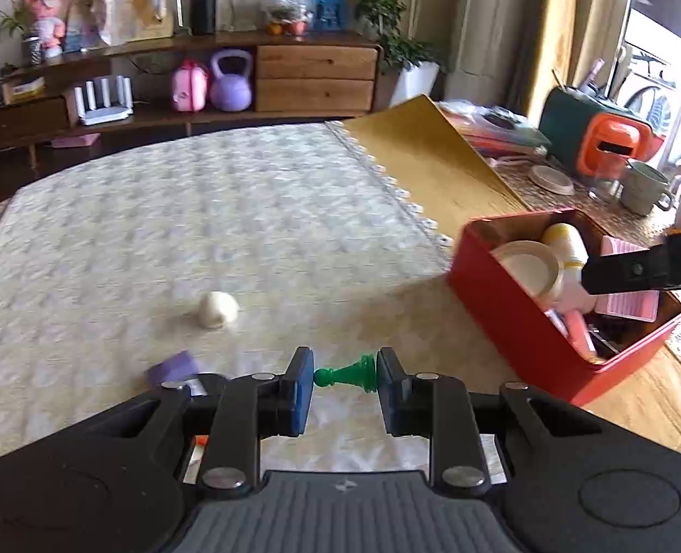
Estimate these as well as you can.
(1) Give me the depth of the surface at column 243, row 155. Measure in meters.
Solution: 0.555 m.
(2) Please tell me the depth of the surface at column 102, row 321 as seen from the camera. Measure in meters.
Solution: 0.306 m.
(3) Distance of the surface at column 658, row 422 from the lens in meters?
Solution: 0.262 m.
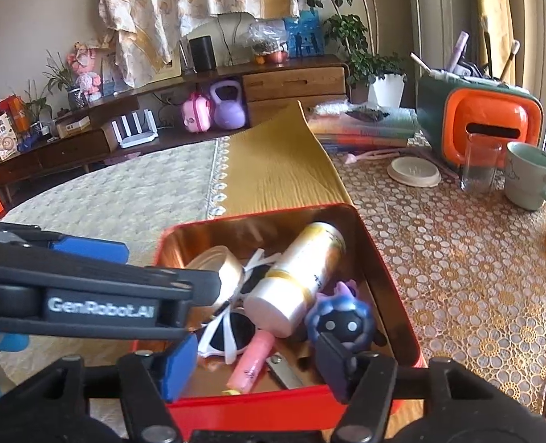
(4) Give me the depth of the surface at column 404, row 154. Measure in meters.
Solution: 0.519 m.
(5) Please tell me the depth of the surface at column 143, row 239 as seen from the camera. Measure in meters.
Solution: 0.409 m.
(6) Distance of the surface at column 371, row 223 from the lens in meters?
Solution: 0.382 m.
